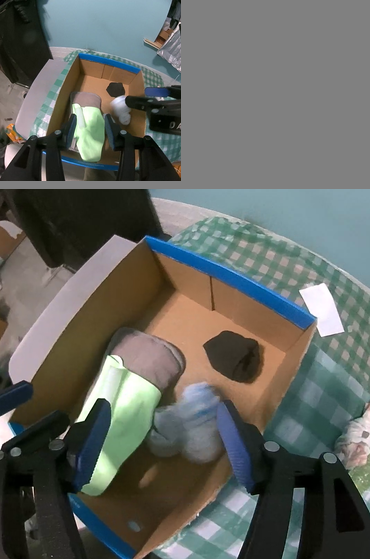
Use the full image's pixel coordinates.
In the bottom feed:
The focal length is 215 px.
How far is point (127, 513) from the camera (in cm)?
21.4
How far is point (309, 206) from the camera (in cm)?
43.9
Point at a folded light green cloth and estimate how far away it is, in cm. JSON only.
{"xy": [119, 413], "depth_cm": 25.0}
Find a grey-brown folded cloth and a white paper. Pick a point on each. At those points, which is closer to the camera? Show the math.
Grey-brown folded cloth: at (148, 357), depth ≈ 28.4 cm
White paper: at (321, 309), depth ≈ 56.5 cm
Compare the depths: 28.4 < 56.5
Answer: grey-brown folded cloth
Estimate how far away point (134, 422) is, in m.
0.243
